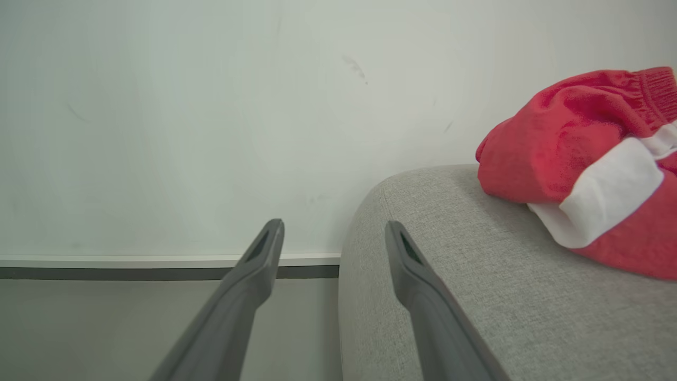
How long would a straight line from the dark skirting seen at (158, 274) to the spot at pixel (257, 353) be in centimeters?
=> 29.7cm
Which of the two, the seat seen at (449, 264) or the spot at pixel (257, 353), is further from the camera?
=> the spot at pixel (257, 353)
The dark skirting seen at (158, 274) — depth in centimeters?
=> 55.7cm
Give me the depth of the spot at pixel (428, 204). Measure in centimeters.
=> 23.9cm
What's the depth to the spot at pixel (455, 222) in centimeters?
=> 20.9cm
